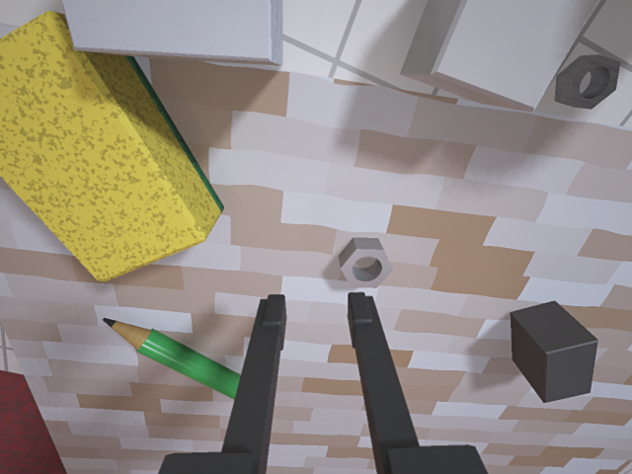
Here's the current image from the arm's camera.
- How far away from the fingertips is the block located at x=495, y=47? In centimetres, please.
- The fingertips are 11.1 cm from the block located at x=495, y=47.
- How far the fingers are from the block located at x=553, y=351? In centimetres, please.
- The fingertips are 14.8 cm from the block located at x=553, y=351.
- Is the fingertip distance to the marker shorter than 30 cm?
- yes
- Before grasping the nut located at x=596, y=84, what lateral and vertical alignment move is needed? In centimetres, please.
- The move is 12.7 cm to the right and 8.6 cm up.
